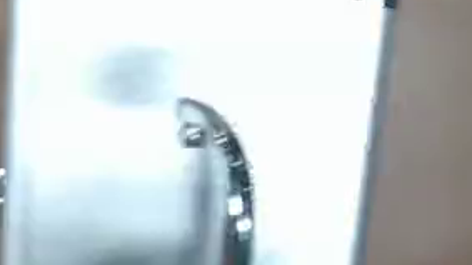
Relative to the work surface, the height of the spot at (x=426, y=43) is 0.0 inches.
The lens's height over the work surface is 16.6 inches.
